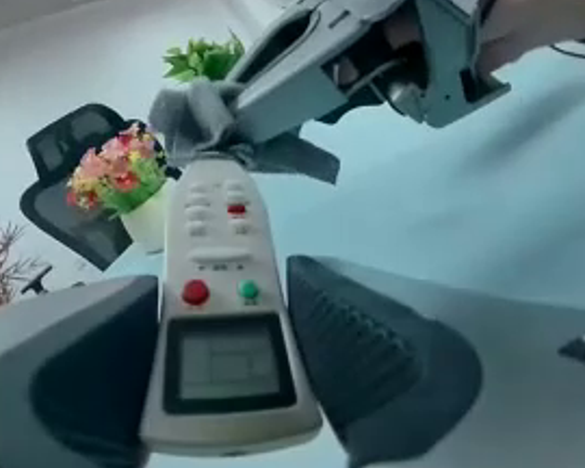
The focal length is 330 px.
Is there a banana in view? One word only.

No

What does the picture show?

Dark gripper fingers hold a pale remote control with a small screen while another gripper holds a grey cloth against its far end, with flowers and a black chair behind.

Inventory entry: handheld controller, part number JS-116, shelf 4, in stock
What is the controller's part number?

The part number is JS-116.

Let me know the depth of the point at (100, 18). [feet]

9.4

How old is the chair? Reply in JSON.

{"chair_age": null, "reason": "cannot be told from the photo"}

Would you say the remote control at (224, 310) sits under 0.2 ft away from the camera? Write 1 for yes and 0 for no.

0

